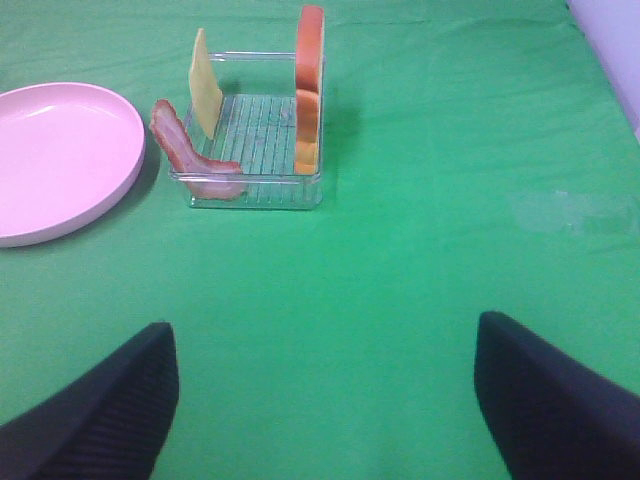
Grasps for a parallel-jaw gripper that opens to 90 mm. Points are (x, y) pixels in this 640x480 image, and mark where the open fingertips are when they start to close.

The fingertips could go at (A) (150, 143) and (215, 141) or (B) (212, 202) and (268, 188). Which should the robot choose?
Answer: A

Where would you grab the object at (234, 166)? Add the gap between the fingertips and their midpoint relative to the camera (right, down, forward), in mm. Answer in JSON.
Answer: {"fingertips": [[226, 206], [227, 143]], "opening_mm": 84, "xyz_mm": [-88, -46, 472]}

